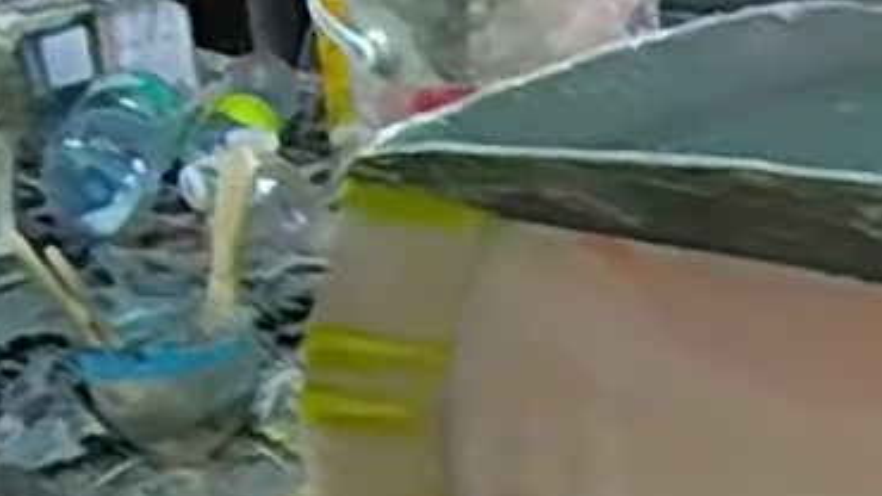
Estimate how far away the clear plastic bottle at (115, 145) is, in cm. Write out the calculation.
Endpoints: (155, 75), (71, 232)
True span ≈ 13.0 cm
Apparent span = √((155 − 71)² + (232 − 75)²) = 178 px
Focal length ≈ 1650 px
Depth = focal length × true span ÷ apparent span = 1650 × 13.0 ÷ 178 = 120.5 cm
